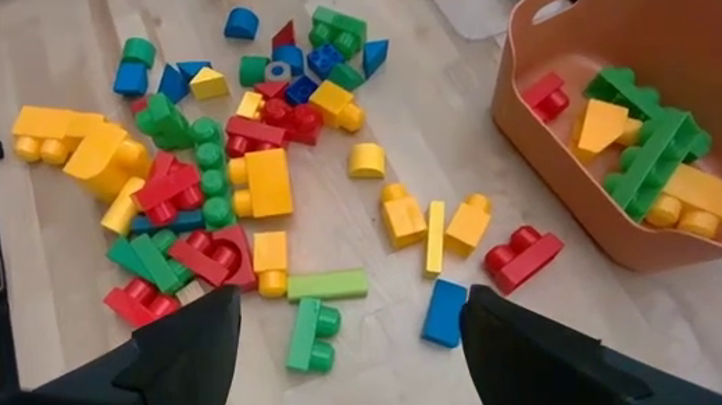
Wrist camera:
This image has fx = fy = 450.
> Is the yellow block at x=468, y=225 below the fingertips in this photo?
no
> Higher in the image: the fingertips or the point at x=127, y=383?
the fingertips
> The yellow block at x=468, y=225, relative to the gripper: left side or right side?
right
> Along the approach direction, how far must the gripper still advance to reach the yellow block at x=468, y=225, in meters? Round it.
approx. 0.30m
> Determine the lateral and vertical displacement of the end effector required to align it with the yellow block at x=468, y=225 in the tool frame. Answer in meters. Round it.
0.14m right, 0.09m down
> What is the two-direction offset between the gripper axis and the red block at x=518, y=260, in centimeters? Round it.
18cm right, 12cm down
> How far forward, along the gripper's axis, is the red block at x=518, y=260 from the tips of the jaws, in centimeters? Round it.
approx. 27cm
